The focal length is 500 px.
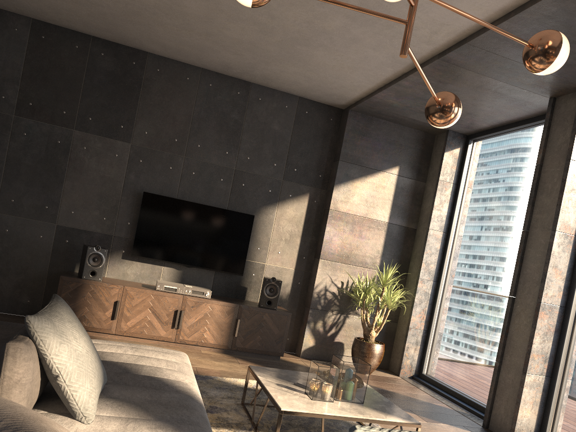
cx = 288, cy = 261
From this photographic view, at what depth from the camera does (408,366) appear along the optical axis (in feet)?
19.6

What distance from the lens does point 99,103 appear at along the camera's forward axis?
532 cm

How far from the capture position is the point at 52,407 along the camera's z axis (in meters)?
2.10

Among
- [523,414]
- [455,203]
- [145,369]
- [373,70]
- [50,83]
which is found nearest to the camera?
[145,369]

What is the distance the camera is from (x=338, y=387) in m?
3.22

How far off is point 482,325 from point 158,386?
3.71 meters

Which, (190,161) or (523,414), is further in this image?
(190,161)

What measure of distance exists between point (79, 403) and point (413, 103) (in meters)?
4.51

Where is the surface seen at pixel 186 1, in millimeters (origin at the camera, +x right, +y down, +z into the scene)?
(-830, -2127, 4062)

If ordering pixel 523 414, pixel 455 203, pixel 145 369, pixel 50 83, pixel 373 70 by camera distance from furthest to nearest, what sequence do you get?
pixel 455 203, pixel 50 83, pixel 373 70, pixel 523 414, pixel 145 369

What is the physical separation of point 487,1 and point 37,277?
4.83m

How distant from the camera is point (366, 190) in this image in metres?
6.02

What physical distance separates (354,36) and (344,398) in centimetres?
288

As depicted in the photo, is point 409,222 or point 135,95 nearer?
point 135,95

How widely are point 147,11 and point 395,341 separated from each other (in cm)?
453

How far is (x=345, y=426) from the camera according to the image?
12.1 ft

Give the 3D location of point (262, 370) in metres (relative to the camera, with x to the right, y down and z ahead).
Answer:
(-0.19, 0.80, 3.62)

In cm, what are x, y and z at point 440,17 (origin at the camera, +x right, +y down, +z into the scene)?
(109, -174, 354)

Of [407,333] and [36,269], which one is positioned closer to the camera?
[36,269]

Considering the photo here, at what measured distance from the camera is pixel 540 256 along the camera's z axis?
13.9 ft

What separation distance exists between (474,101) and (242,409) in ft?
11.9

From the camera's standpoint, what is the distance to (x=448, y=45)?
3.94 metres

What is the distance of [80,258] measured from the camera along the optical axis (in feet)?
17.6
